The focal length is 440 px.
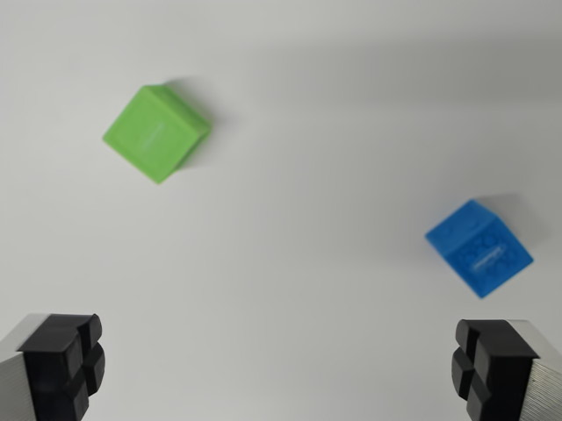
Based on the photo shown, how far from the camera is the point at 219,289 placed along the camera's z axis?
43.3 centimetres

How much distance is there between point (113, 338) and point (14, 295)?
4.08 inches

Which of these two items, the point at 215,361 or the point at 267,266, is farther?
the point at 215,361

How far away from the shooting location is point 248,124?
1.267 feet

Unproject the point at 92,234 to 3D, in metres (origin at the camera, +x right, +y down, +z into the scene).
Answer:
(-0.182, 0.021, 0.418)

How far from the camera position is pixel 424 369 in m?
0.456

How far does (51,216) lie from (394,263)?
1.062ft

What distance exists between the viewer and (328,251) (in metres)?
0.420

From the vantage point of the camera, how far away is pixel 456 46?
0.366 meters

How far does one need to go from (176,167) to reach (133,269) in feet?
0.412

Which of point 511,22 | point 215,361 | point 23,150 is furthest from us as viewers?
point 215,361

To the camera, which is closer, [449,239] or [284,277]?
[449,239]

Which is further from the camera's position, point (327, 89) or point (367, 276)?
point (367, 276)

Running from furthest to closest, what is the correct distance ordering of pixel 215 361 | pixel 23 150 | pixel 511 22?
1. pixel 215 361
2. pixel 23 150
3. pixel 511 22

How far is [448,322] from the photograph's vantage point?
1.445 ft

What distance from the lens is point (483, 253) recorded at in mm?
366

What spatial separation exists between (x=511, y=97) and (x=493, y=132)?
0.032 m

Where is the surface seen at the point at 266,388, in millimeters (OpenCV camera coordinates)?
(-22, 185, 465)

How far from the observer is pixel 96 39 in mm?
370

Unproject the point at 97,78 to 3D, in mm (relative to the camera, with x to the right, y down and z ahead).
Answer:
(-161, -113, 378)

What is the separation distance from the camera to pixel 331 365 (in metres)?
0.456

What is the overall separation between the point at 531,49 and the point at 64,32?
0.384 meters

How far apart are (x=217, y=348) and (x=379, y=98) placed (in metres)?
0.288
